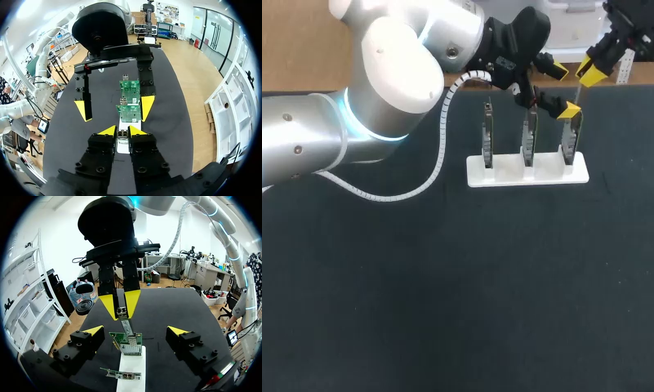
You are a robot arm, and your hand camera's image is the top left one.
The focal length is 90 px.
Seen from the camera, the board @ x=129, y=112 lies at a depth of 0.220 metres.
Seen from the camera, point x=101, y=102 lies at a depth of 0.376 metres.
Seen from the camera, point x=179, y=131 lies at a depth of 0.265 metres.
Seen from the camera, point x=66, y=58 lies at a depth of 2.310 metres.
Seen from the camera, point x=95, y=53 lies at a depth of 0.128 metres.
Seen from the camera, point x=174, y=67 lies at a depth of 1.598 metres.
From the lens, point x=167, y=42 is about 2.447 metres away.
